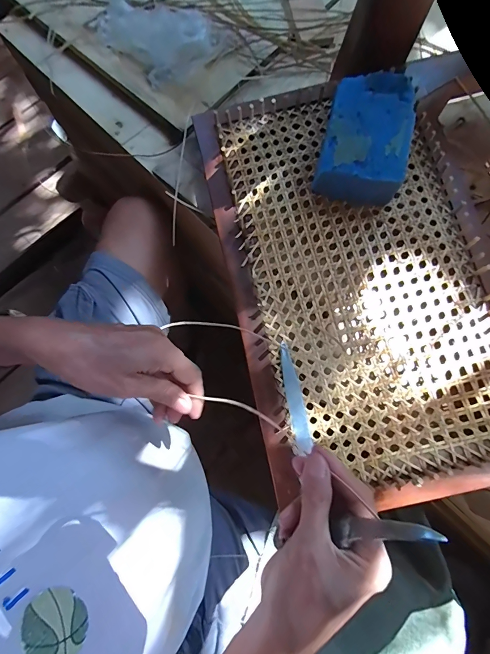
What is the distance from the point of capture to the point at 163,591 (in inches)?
11.43

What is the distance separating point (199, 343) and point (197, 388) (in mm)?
506

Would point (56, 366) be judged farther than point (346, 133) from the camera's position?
No

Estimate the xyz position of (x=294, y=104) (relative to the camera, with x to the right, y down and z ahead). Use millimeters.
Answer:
(64, -288, 419)

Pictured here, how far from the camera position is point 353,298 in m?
0.36

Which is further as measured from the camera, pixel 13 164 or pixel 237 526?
pixel 13 164

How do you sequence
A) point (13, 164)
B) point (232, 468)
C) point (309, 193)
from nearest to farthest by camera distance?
point (309, 193) → point (232, 468) → point (13, 164)

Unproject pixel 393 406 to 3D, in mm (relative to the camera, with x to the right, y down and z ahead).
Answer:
(156, 84, 338)

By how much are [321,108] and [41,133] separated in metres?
1.05

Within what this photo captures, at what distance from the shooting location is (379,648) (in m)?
0.37

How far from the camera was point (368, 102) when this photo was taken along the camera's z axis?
36.0cm

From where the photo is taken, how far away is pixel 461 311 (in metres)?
0.35

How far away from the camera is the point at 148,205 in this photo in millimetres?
496

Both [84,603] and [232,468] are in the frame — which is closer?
[84,603]

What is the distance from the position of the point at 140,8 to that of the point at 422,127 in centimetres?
41.2

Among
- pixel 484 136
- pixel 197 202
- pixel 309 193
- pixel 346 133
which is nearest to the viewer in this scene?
pixel 346 133

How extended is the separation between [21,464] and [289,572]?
21.0 cm

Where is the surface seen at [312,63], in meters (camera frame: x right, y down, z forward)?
(0.103, -0.402, 0.494)

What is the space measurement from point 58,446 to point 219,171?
1.146 ft

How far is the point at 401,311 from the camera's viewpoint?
0.36 m

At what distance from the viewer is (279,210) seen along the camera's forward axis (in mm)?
393

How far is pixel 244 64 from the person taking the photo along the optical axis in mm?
482

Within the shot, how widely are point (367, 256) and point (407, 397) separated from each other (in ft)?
0.53
